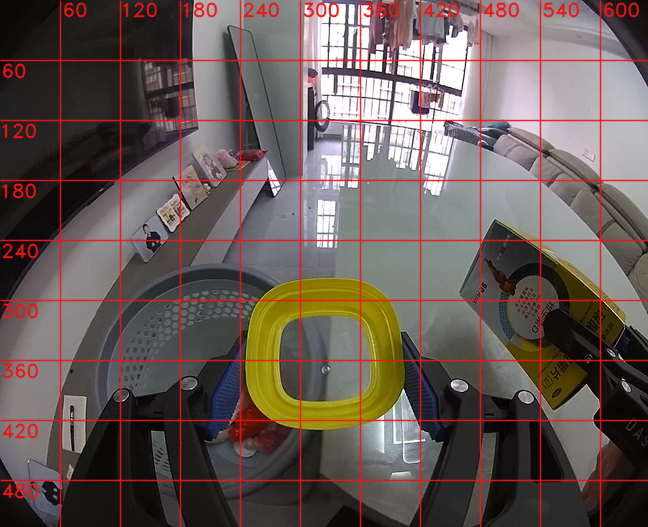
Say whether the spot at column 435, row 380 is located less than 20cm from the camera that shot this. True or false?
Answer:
True.
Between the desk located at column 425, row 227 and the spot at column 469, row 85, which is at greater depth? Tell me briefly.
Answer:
Farther: the spot at column 469, row 85
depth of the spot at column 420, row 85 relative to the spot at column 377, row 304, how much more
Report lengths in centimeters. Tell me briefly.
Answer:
About 245cm further away.
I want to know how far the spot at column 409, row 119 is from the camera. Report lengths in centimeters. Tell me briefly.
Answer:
The depth is 321cm.
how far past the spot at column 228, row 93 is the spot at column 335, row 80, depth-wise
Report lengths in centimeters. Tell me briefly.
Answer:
That's about 154cm.
